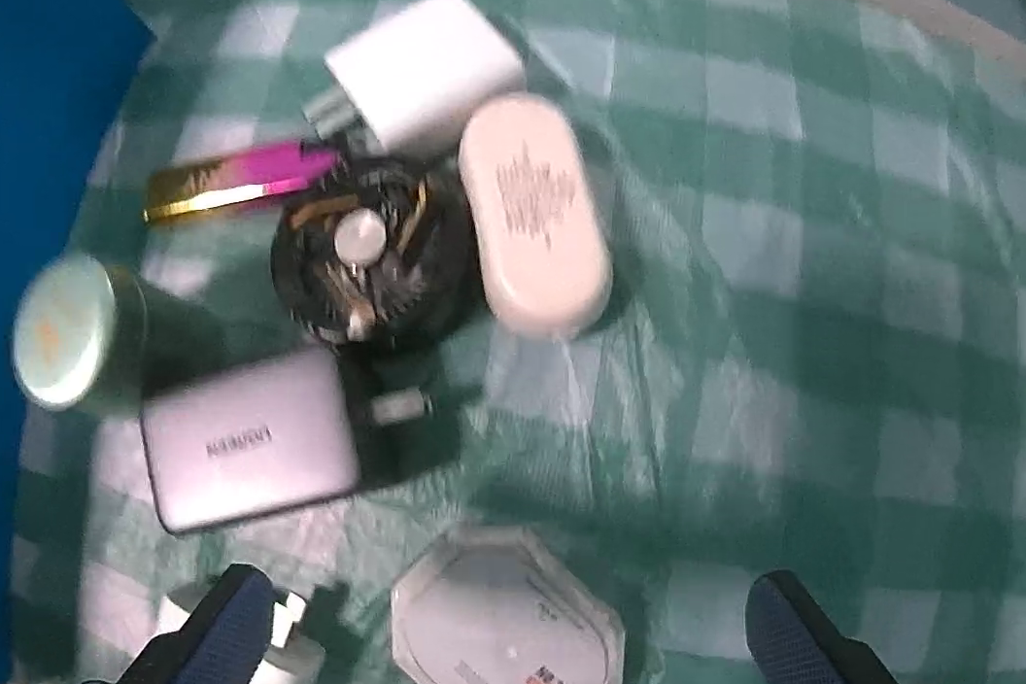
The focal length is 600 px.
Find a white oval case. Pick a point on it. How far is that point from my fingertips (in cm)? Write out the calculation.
Where the fingertips would meet: at (513, 575), depth ≈ 12.9 cm
White oval case: at (538, 215), depth ≈ 15.3 cm
Ahead = object depth − fingertip depth = 15.3 − 12.9 = 2.4 cm
Right of the fingertips ≈ 0.7 cm
Down from the fingertips ≈ -8.8 cm
Total distance = √(ahead² + right² + down²) = √(2.4² + 0.7² + (-8.8)²) = 9.1 cm
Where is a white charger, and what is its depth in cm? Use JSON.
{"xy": [427, 64], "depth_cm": 15.9}
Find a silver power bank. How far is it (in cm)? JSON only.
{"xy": [247, 453], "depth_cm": 14.2}
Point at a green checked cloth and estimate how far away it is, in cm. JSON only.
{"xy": [873, 326], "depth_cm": 16.9}
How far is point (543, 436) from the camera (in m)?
0.174
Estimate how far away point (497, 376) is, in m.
0.176
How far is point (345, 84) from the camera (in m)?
0.160
